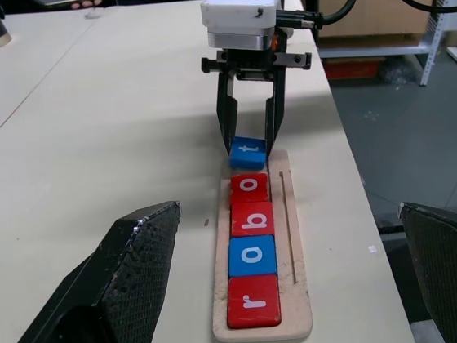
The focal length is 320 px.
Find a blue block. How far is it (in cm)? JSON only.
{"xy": [250, 253], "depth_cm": 22.3}
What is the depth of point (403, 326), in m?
0.193
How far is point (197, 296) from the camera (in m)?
0.212
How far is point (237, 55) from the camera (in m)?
0.248
